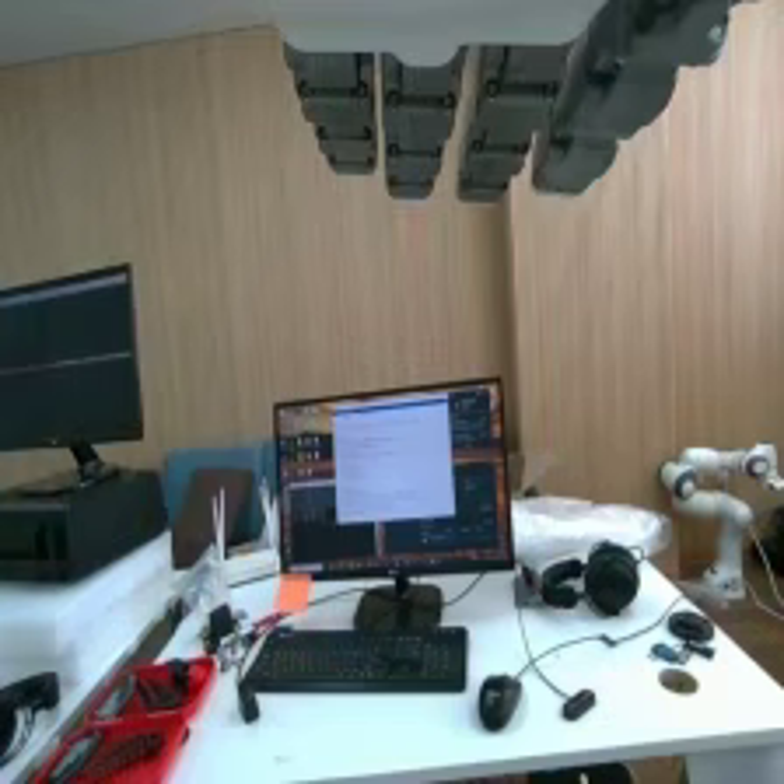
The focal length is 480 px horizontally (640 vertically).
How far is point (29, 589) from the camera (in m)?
1.087
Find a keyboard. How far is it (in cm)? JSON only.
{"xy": [351, 659], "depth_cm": 94.9}
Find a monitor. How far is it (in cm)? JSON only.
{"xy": [393, 474], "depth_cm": 108.9}
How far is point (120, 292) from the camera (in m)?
1.152
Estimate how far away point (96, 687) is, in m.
1.004
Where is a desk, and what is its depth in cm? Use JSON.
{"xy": [393, 719], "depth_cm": 82.0}
